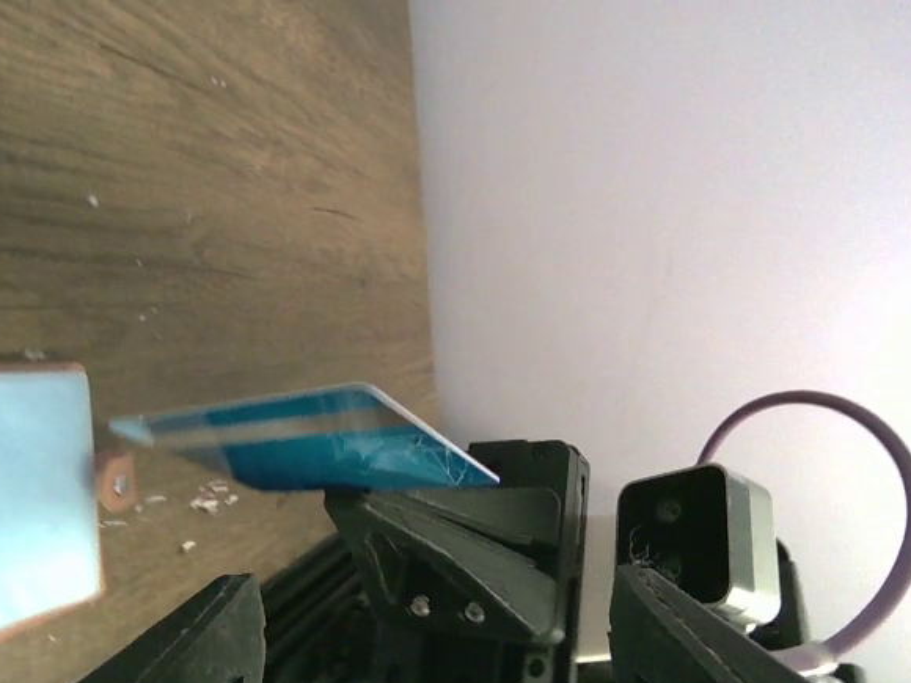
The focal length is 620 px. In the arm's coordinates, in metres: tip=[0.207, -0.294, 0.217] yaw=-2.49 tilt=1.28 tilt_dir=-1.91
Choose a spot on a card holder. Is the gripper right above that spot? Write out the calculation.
Card holder: pixel (2, 495)
Going straight down, the gripper lands: left of the image
Error right in the image ≈ 0.068 m
Error up in the image ≈ 0.010 m
Image right, in the arm's axes = (cos(yaw), sin(yaw)) = (cos(-2.49), sin(-2.49)) = (-0.795, -0.606)
Image up, in the arm's axes = (-sin(yaw), cos(yaw)) = (0.606, -0.795)
Move = error right × image right + error up × image up = 0.068 × (-0.795, -0.606) + 0.010 × (0.606, -0.795) = (-0.048, -0.049) m
New position = tip + move = (0.207, -0.294) + (-0.048, -0.049) = (0.159, -0.343) m
Length of the move = √((-0.048)² + (-0.049)²) = 0.069 m
Lined up (within 0.02 m)? 0.069 ≥ 0.02, so no
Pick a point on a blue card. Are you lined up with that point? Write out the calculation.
Blue card: pixel (292, 446)
Going straight down, the gripper lands: left of the image
Error right in the image ≈ 0.040 m
Error up in the image ≈ 0.026 m
Image right, in the arm's axes = (cos(yaw), sin(yaw)) = (cos(-2.49), sin(-2.49)) = (-0.795, -0.606)
Image up, in the arm's axes = (-sin(yaw), cos(yaw)) = (0.606, -0.795)
Move = error right × image right + error up × image up = 0.040 × (-0.795, -0.606) + 0.026 × (0.606, -0.795) = (-0.016, -0.045) m
New position = tip + move = (0.207, -0.294) + (-0.016, -0.045) = (0.191, -0.339) m
Length of the move = √((-0.016)² + (-0.045)²) = 0.048 m
Lined up (within 0.02 m)? 0.048 ≥ 0.02, so no
